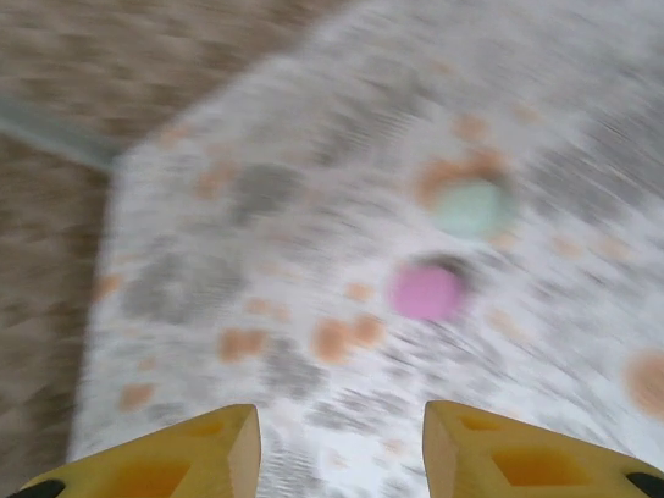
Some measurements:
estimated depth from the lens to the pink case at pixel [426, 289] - 36.7 centimeters
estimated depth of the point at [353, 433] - 40.6 centimeters
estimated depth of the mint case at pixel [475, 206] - 36.1 centimeters
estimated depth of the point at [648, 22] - 33.6 centimeters
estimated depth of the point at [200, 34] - 66.4 centimeters
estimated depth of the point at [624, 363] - 29.3 centimeters
